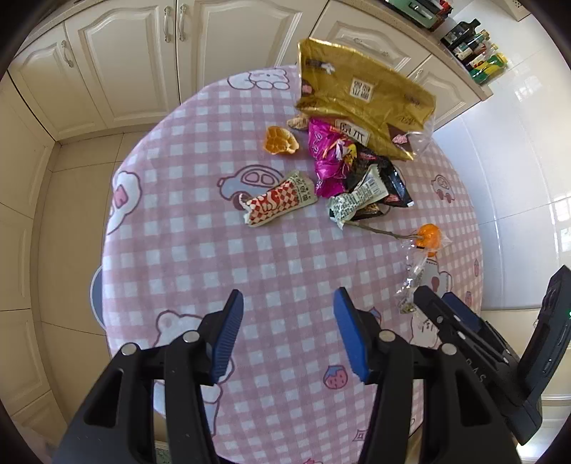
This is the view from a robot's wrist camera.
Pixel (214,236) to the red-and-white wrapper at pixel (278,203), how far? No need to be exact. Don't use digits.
six centimetres
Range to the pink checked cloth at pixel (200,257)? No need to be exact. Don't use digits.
seventeen centimetres
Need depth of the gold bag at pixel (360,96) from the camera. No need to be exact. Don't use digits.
sixteen centimetres
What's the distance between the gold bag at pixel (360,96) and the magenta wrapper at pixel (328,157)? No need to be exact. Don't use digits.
seven centimetres
